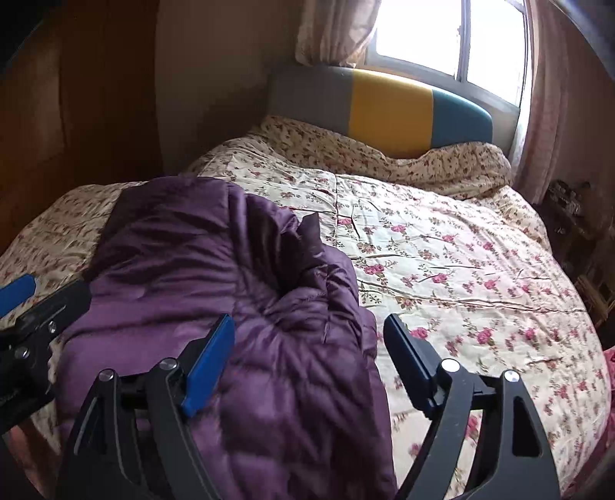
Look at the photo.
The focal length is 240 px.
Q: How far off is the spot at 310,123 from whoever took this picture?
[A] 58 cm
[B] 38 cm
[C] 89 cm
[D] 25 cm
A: [C]
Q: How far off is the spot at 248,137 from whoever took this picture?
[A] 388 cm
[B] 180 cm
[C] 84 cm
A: [C]
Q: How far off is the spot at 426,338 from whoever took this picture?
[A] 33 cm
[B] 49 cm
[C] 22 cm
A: [C]
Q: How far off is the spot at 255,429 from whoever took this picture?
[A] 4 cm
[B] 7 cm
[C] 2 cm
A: [B]
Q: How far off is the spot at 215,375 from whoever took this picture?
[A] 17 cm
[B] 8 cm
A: [B]
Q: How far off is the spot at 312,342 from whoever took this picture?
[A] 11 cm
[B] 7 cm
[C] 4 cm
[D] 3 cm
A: [A]
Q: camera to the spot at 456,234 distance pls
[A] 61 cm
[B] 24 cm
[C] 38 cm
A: [C]
